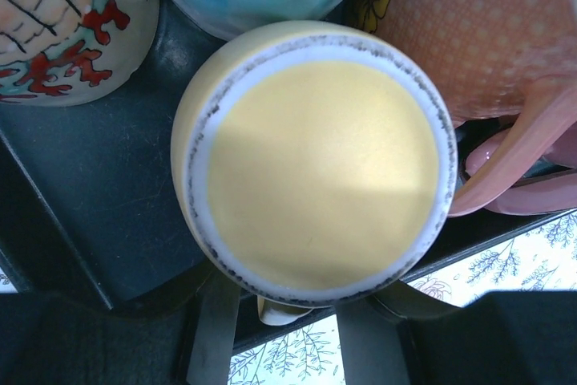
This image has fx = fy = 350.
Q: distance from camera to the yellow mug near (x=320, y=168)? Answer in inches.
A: 2.8 in
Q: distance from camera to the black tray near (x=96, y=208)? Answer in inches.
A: 6.5 in
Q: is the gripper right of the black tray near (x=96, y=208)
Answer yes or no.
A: yes
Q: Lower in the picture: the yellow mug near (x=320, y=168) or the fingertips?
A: the fingertips
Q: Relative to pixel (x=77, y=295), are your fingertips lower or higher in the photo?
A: higher
